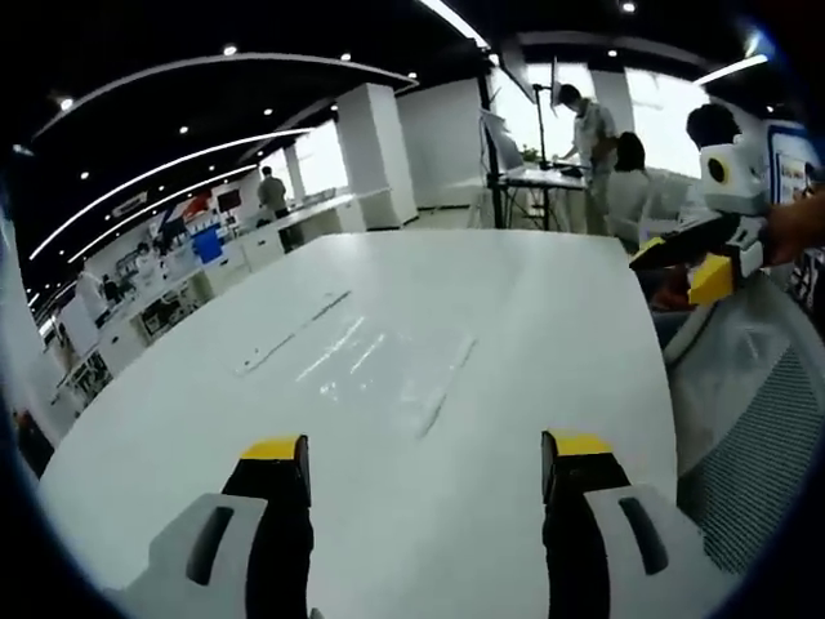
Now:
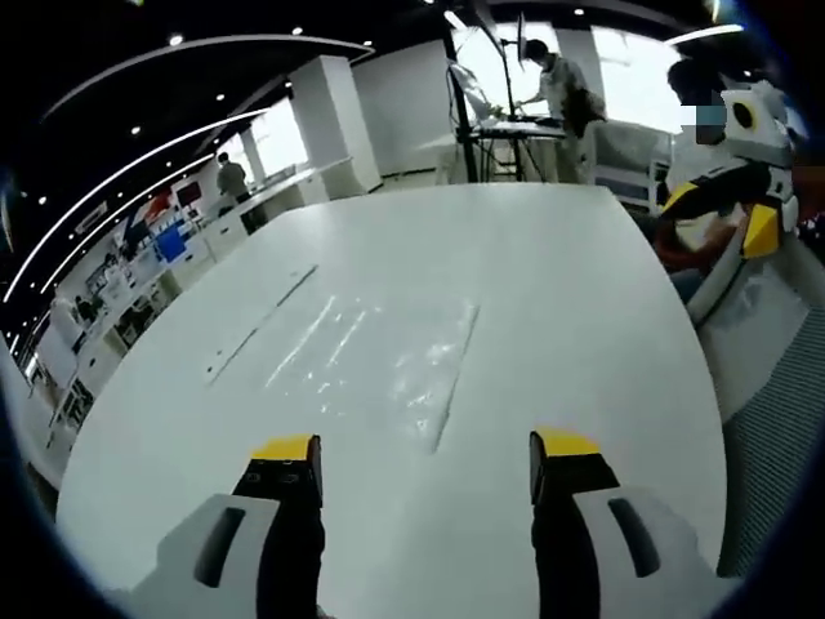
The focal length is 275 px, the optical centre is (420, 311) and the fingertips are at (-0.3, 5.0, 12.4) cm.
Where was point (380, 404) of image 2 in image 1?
[386, 407]
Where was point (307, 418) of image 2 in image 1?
[318, 417]
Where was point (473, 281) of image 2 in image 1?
[482, 318]
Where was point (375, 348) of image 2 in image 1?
[390, 364]
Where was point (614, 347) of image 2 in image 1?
[587, 378]
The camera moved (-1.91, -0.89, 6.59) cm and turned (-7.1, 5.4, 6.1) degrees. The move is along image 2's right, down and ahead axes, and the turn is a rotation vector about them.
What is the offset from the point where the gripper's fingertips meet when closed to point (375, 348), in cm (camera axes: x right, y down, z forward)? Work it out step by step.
Match in image 1: (390, 364)
Lens distortion: too large to triangulate
Depth: about 28.4 cm
Right of the camera: about -4.7 cm
Down from the camera: about 4.0 cm
From the fingertips = (right, down, depth) - fingertips = (-4.7, 4.0, 28.4) - (-0.3, 5.0, 12.4) = (-4.4, -1.0, 16.0) cm
If I closed now, would that point be between the fingertips? no
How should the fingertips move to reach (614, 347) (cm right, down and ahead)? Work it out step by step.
Match in image 1: (587, 378)
Lens distortion: too large to triangulate
Depth: about 21.1 cm
Right of the camera: about 18.3 cm
Down from the camera: about 3.5 cm
From the fingertips = (right, down, depth) - fingertips = (18.3, 3.5, 21.1) - (-0.3, 5.0, 12.4) = (18.6, -1.5, 8.7) cm
If I closed now, would that point be between the fingertips? no
